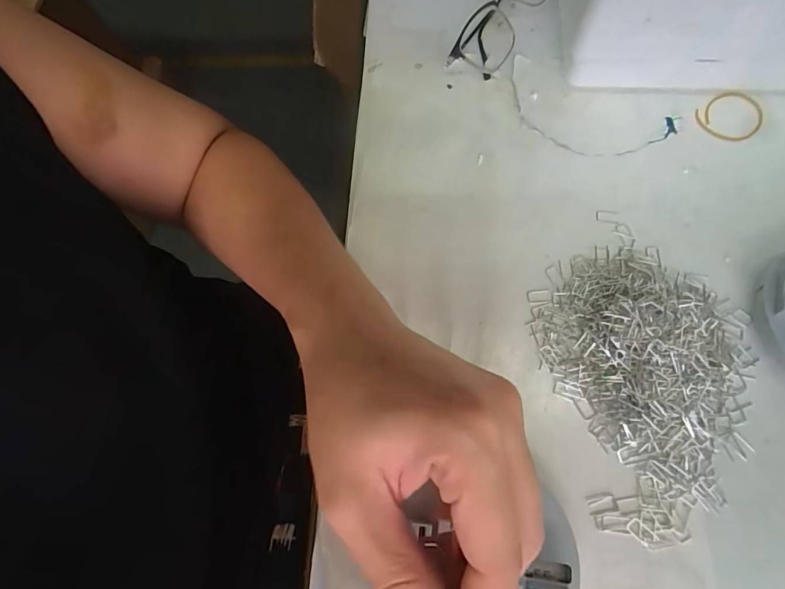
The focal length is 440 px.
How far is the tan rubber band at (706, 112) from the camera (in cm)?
33.8
